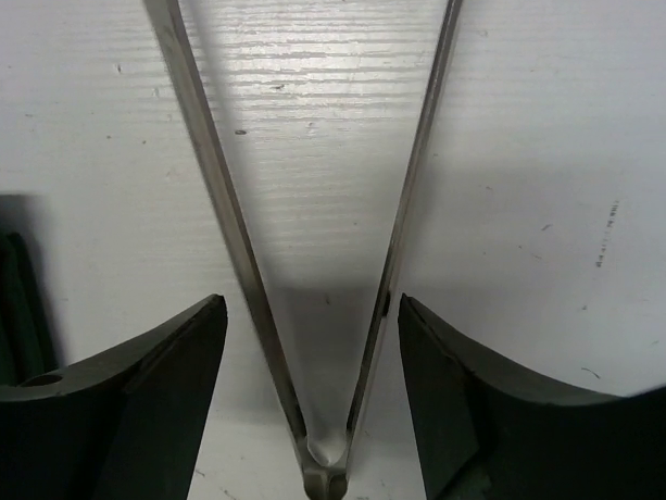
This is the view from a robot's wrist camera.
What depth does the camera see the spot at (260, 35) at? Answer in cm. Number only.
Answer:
15.3
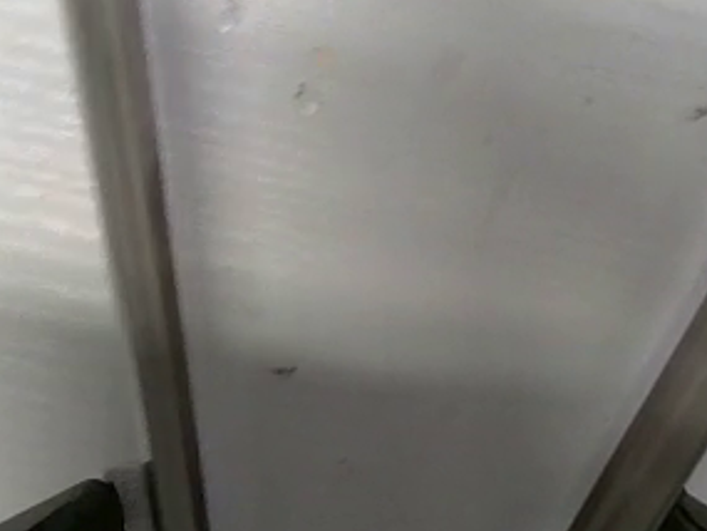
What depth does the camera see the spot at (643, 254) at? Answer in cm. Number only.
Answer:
13.7
